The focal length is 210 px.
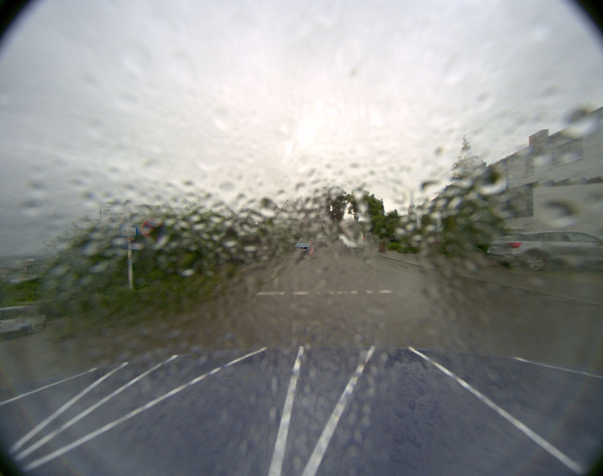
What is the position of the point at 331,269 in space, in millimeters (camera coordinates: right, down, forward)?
(1391, 1428, 10336)

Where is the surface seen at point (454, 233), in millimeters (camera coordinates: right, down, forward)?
(8751, -428, 12216)

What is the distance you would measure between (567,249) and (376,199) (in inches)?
3008

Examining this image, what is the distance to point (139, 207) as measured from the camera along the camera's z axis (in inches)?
2679

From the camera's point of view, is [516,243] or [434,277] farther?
[434,277]

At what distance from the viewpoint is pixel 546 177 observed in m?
14.5

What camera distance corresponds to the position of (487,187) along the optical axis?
17.3m

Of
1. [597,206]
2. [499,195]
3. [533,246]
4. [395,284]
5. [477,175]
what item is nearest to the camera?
[395,284]

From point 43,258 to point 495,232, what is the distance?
59.6 ft

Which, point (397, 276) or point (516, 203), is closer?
point (397, 276)

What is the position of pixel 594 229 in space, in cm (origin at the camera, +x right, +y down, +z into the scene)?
(1570, -56, 1141)

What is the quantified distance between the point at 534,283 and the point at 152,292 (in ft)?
35.4

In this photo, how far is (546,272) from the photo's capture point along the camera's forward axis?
799cm

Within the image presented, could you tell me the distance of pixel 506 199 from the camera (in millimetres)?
17003

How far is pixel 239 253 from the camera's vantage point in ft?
30.9

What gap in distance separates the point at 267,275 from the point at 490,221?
40.8 ft

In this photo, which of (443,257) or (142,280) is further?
(443,257)

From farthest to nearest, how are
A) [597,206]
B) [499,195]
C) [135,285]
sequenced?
[499,195] > [597,206] > [135,285]

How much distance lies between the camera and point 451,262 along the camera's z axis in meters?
10.7

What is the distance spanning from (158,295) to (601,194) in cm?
2078

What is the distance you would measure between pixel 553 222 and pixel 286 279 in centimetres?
1512

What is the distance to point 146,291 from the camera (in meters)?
6.28

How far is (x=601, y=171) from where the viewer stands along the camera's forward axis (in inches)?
449
